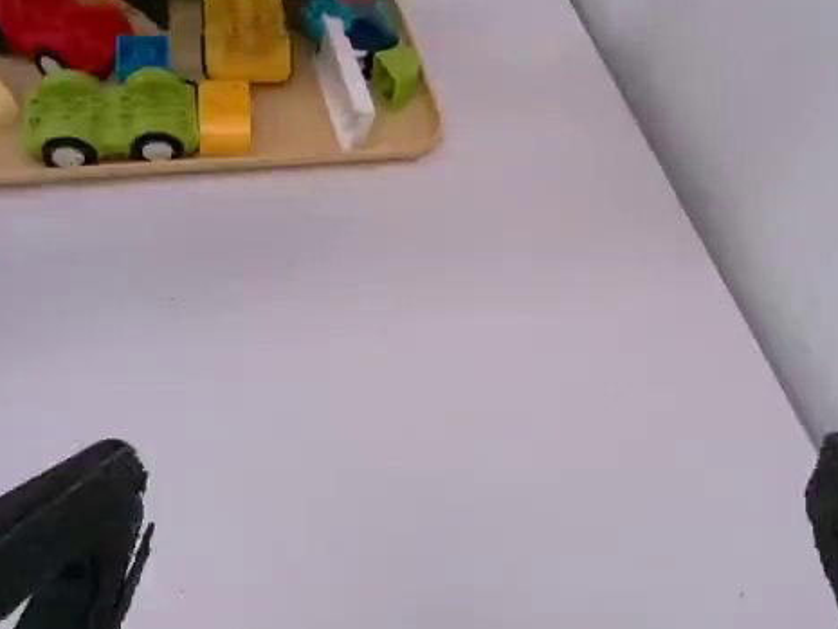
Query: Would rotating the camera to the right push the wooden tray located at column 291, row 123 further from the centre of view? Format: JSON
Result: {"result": "yes"}
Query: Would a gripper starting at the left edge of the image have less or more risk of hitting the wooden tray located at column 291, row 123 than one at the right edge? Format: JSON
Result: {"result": "more"}
